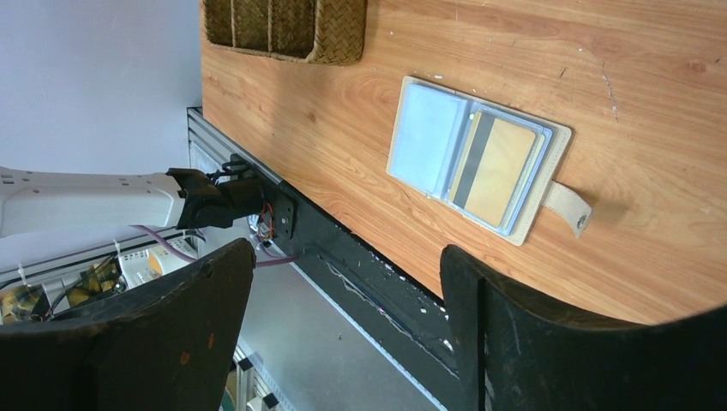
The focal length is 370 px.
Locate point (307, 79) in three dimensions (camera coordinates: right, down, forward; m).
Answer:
(-0.067, -0.158, 0.467)

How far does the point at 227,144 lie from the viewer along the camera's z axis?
68.0cm

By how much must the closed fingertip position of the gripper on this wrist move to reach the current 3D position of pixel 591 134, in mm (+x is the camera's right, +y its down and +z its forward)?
(168, -66, 105)

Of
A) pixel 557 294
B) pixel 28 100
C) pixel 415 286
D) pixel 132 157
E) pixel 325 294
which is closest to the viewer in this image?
pixel 557 294

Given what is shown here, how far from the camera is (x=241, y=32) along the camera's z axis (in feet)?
1.489

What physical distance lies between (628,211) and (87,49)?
2.575 ft

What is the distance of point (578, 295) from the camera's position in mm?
287

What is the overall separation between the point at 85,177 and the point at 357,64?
13.37 inches

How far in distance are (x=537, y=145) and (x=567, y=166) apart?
2.7 cm

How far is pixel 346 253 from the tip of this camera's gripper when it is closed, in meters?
0.348

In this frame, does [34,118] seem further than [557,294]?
Yes

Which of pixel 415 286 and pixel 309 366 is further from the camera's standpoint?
pixel 309 366

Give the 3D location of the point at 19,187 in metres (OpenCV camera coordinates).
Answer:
(-0.342, -0.016, 0.366)

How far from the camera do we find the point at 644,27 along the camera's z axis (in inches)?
8.72

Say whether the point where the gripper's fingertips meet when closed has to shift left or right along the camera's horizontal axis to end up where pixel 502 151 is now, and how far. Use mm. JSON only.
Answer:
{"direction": "right", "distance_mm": 120}

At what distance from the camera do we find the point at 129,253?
823mm

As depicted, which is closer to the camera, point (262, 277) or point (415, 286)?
point (415, 286)

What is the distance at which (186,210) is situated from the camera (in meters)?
0.500

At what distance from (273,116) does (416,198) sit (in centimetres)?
27.6

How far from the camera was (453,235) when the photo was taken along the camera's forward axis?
0.359m

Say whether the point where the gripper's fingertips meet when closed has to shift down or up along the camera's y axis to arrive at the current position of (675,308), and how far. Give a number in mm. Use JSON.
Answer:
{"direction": "down", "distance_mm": 52}

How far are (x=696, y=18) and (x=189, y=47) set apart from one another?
76.2 centimetres

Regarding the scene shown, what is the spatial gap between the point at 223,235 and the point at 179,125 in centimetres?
25.3

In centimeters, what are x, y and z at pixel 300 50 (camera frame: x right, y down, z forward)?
(-6.9, -17.9, 42.8)

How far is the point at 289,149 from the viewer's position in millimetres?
536

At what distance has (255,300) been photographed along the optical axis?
0.756 m

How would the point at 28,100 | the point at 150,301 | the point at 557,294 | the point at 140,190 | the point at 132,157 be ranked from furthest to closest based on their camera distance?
the point at 132,157
the point at 28,100
the point at 140,190
the point at 557,294
the point at 150,301
